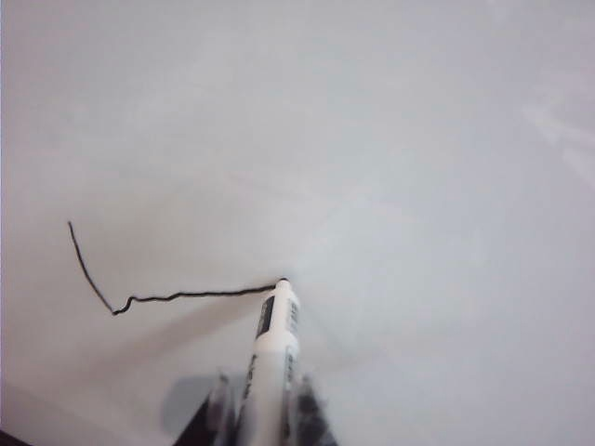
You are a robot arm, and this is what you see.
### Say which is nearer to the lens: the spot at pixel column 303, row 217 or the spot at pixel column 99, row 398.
the spot at pixel column 303, row 217

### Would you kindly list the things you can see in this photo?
A white marker with dark markings, a thin black line, a pale smooth surface and blurry dark gripper parts at the bottom edge are in view.

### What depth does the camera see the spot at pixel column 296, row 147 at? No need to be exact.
around 17 cm

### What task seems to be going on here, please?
The gripper seems to be drawing a line on a pale surface with a marker.

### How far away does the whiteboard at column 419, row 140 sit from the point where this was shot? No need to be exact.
around 16 cm

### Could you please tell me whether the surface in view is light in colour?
Yes, it is.

